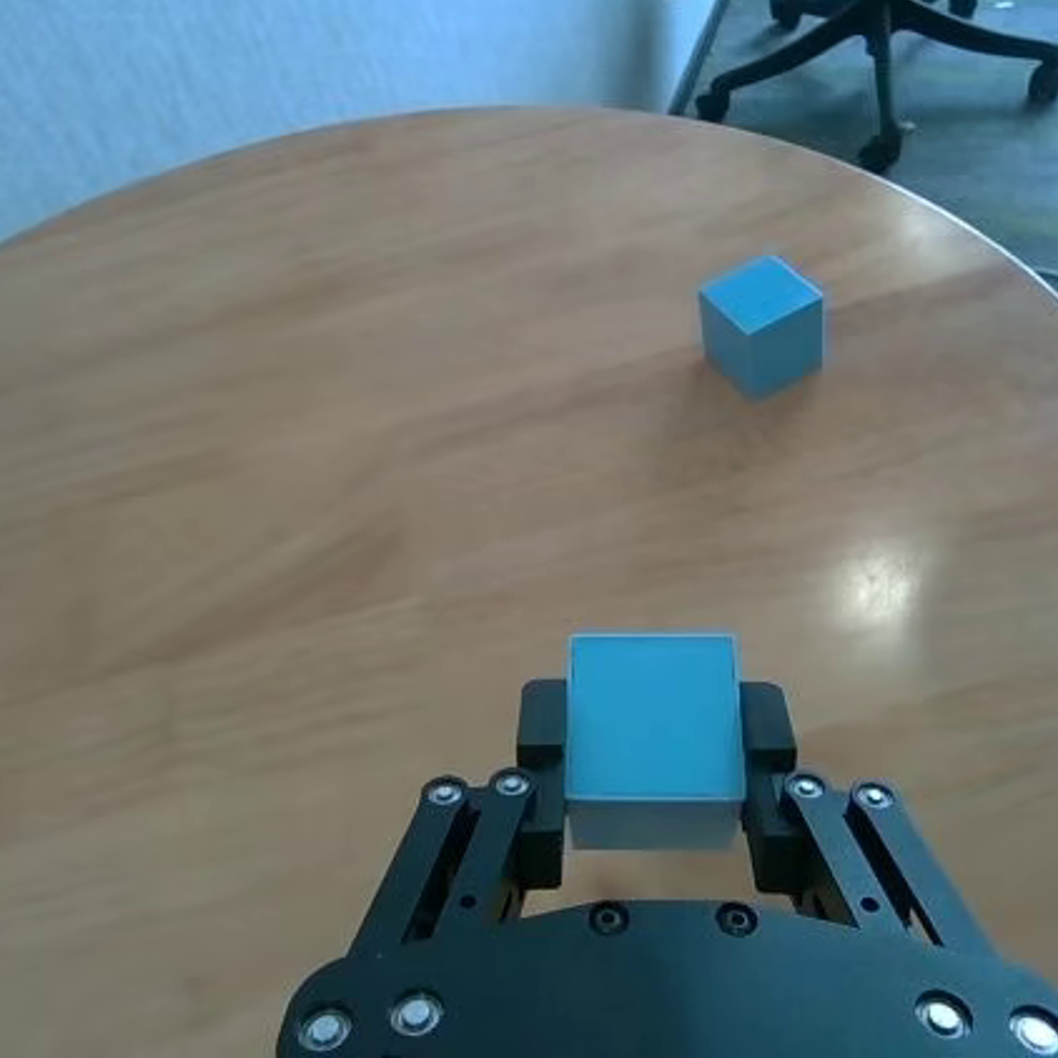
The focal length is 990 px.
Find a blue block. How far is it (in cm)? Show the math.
Location: (655, 775)
Opposite edges: (655, 635), (655, 848)
Apparent size = 848 - 635 = 213 px
Physical size ≈ 3.7 cm
Distance from the camera = focal length * physical size / apparent size = 990 * 3.7 / 213 = 17.2 cm
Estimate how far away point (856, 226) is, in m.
0.383
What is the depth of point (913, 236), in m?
0.374
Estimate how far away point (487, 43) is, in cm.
109.9
